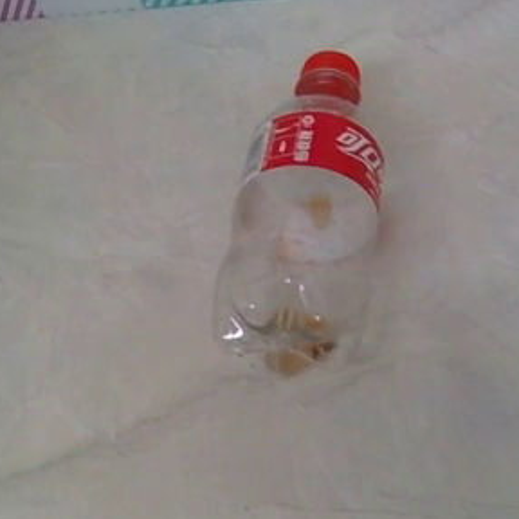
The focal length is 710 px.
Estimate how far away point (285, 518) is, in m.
0.28
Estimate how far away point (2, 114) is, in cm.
46.9
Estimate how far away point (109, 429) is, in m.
0.32
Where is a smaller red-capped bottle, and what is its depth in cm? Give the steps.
Position in the image: (300, 231)
Edges: (237, 201), (379, 224)
Apparent size = √((379 - 237)² + (224 - 201)²) = 144 px
Physical size ≈ 5.9 cm
Depth = focal length × physical size / apparent size = 710 × 5.9 / 144 = 29.1 cm
